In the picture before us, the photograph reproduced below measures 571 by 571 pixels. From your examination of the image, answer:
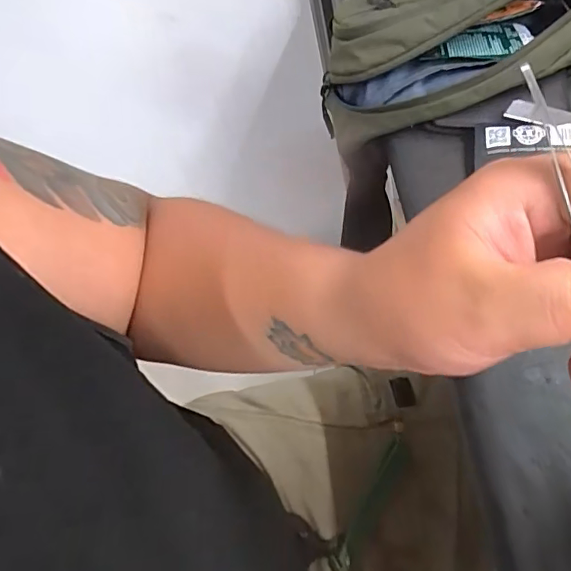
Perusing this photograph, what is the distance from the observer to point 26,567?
225mm

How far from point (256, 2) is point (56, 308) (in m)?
0.56

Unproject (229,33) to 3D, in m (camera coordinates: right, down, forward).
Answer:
(-0.082, -0.365, 0.706)

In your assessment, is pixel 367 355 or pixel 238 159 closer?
pixel 367 355

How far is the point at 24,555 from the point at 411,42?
358mm

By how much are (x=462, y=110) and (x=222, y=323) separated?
0.750 feet

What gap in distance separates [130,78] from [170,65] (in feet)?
0.22

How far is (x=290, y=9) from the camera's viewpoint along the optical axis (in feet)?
2.19

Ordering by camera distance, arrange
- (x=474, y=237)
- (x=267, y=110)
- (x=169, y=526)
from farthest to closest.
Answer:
(x=267, y=110) → (x=169, y=526) → (x=474, y=237)

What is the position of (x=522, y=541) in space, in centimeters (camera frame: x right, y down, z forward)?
(11.7, 12.1, 26.6)

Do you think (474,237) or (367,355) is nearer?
(474,237)

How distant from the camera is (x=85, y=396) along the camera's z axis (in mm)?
262

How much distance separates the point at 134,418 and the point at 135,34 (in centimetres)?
61.7

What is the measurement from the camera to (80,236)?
30.2 centimetres

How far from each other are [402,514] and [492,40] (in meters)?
0.40

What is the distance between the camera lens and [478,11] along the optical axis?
1.114 ft

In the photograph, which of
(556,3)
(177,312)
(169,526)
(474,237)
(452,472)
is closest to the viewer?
(474,237)

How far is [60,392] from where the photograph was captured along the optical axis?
0.826ft

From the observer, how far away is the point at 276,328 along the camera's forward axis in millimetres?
275

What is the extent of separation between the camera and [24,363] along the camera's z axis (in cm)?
24.0

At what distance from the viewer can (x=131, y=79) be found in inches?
30.86

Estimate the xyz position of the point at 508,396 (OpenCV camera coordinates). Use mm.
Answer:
(126, 60, 290)
